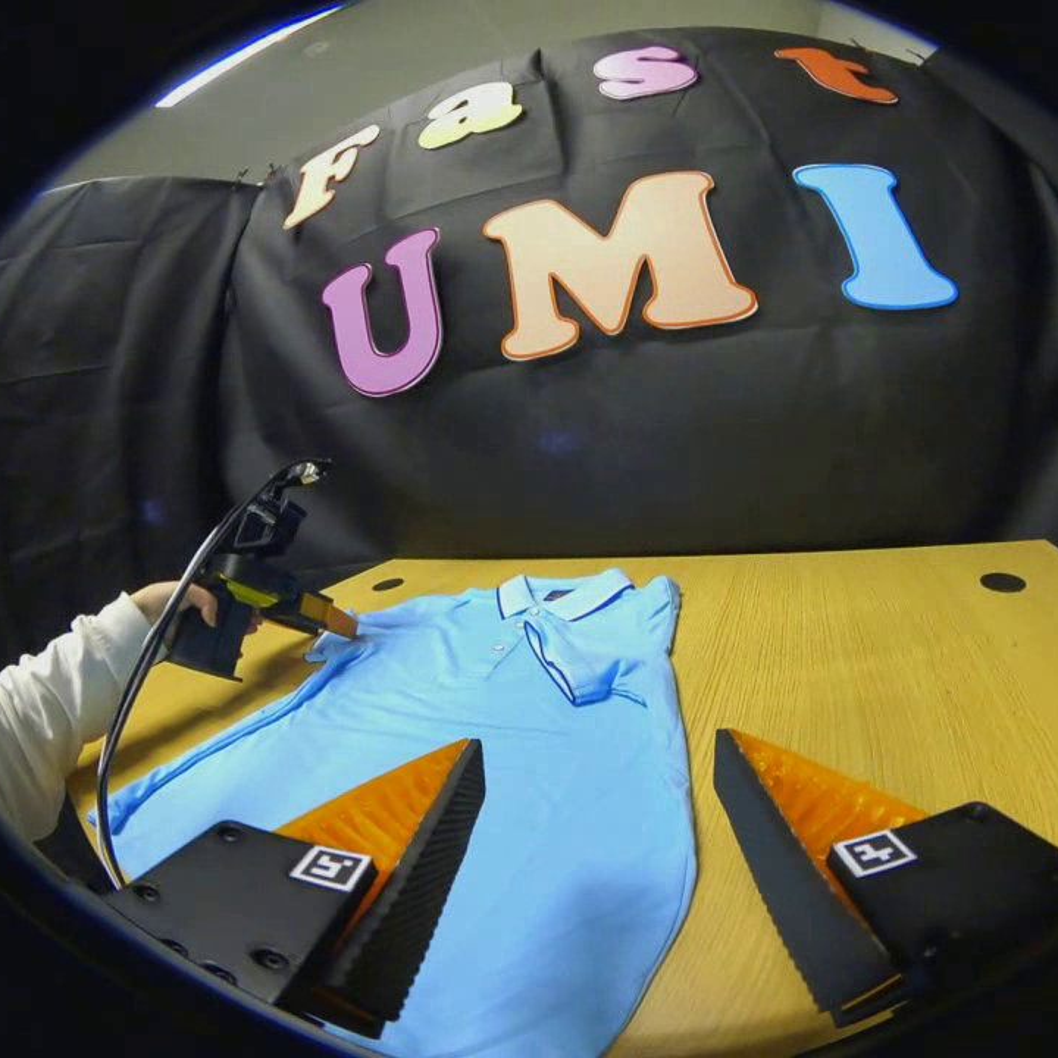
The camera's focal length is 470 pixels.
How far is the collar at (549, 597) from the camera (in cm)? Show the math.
Real span ≈ 14.6 cm
Opposite edges: (498, 601), (620, 593)
Span in pixels = √((620 − 498)² + (601 − 593)²) = 122 px
Distance from the camera = focal length × real span ÷ span in pixels = 470 × 14.6 ÷ 122 = 56.2 cm
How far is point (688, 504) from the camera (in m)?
0.63
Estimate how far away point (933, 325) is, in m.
0.42
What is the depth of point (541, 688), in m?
0.37
